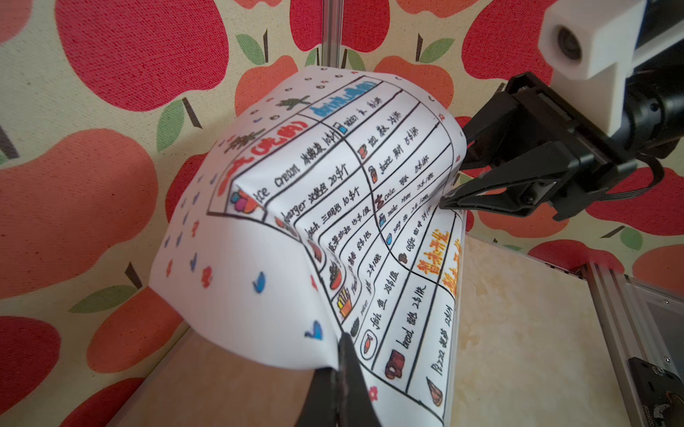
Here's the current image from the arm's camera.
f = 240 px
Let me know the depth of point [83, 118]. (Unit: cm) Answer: ~23.7 cm
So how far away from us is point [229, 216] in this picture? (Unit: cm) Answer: ~8.8 cm
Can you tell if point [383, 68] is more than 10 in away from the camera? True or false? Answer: true
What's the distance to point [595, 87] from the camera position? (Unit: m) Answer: ~0.151 m
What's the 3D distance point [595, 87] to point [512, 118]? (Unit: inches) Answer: ~2.0 in
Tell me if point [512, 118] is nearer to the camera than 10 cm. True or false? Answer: false
